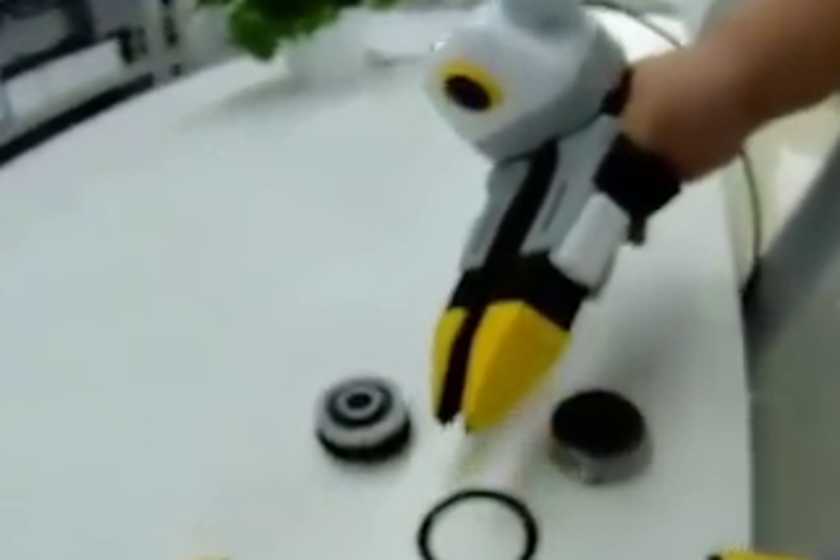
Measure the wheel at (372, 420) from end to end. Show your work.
Physical size ≈ 4.1 cm
Endpoints: (317, 420), (409, 420)
Size in the image = 409 − 317 = 92 px
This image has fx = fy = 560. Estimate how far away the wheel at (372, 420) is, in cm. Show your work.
Distance from the camera = focal length × physical size / size in the image = 560 × 4.1 / 92 = 25.0 cm
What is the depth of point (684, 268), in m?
0.355
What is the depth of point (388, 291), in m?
0.348
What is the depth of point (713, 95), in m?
0.227
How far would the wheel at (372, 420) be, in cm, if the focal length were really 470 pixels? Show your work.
Distance from the camera = focal length × physical size / size in the image = 470 × 4.1 / 92 = 20.9 cm
